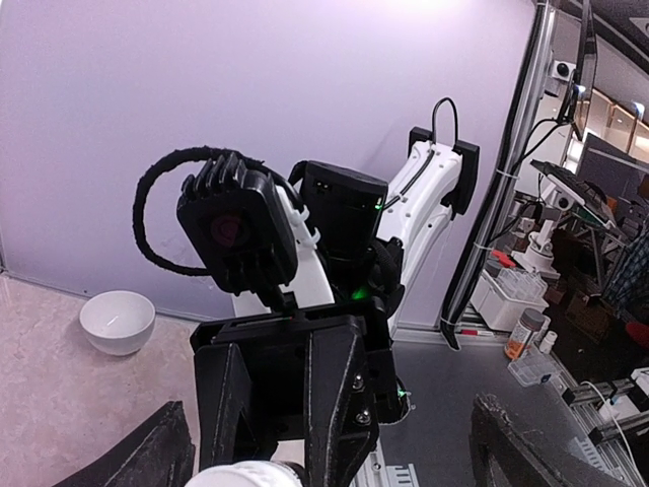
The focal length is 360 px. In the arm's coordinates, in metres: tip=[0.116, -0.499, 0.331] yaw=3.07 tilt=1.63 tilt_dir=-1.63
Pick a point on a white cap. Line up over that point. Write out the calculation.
White cap: pixel (246, 474)
Going straight down, the gripper lands at: (319, 453)
Offset right in the image ≈ -0.021 m
Offset up in the image ≈ -0.018 m
Image right, in the arm's axes = (cos(yaw), sin(yaw)) = (cos(3.07), sin(3.07)) = (-0.997, 0.072)
Image up, in the arm's axes = (-sin(yaw), cos(yaw)) = (-0.072, -0.997)
Move = offset right · image right + offset up · image up = -0.021 · (-0.997, 0.072) + (-0.018) · (-0.072, -0.997) = (0.022, 0.016) m
New position = tip + move = (0.116, -0.499) + (0.022, 0.016) = (0.138, -0.483) m
Length of the move = √(0.022² + 0.016²) = 0.027 m
Already lined up (within 0.02 m)? 0.027 ≥ 0.02, so no
